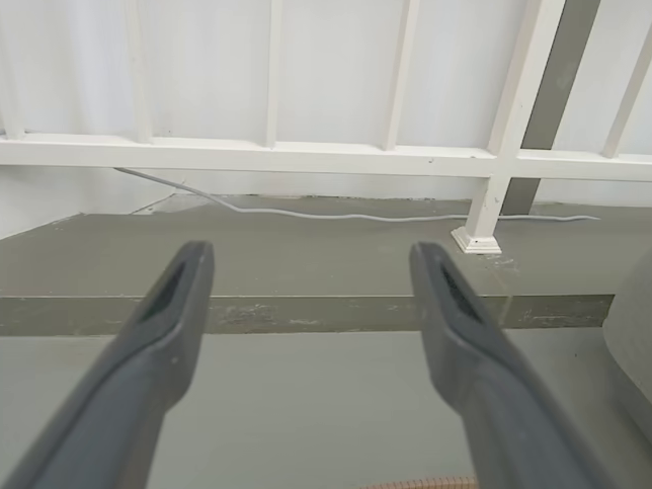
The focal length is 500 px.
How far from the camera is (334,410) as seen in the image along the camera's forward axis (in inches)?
26.20

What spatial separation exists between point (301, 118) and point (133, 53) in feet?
1.318

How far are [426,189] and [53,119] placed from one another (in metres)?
0.752

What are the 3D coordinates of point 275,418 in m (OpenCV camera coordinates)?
(-0.065, 0.226, 0.643)

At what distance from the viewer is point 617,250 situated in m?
0.972

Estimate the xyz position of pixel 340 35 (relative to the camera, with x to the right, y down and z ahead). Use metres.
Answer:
(0.028, -0.393, 0.920)

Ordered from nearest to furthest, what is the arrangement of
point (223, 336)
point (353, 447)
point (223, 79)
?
1. point (353, 447)
2. point (223, 336)
3. point (223, 79)

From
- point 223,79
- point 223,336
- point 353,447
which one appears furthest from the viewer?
point 223,79

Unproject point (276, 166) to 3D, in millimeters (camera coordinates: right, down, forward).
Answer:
(-76, -122, 762)

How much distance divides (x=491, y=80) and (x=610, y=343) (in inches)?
22.87

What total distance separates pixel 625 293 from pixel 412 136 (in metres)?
0.534

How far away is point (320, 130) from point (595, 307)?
594 mm

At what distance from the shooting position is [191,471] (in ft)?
1.871

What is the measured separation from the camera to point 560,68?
3.106 feet

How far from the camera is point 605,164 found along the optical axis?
0.857m

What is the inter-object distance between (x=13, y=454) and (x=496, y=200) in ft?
2.622

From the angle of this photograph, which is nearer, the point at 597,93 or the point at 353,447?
the point at 353,447

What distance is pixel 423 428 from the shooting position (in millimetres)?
657

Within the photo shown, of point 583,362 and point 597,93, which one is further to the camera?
point 597,93

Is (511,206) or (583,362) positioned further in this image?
(511,206)

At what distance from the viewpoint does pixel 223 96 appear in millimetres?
939

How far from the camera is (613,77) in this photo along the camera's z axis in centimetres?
98.8

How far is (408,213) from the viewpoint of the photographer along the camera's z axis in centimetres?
101.6
